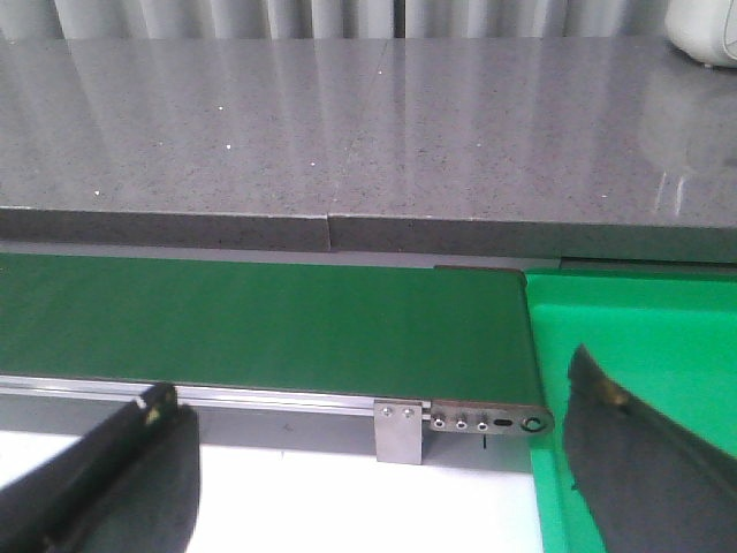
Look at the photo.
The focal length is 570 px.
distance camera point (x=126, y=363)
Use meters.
Maybe 0.425 m.
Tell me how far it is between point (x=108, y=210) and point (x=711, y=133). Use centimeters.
Around 66.9 cm.
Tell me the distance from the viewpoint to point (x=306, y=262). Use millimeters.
It's roughly 571 mm from the lens.
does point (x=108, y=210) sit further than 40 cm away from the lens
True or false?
True
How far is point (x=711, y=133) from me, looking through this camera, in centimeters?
Its depth is about 66.3 cm.
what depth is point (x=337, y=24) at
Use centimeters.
The depth is 107.6 cm.
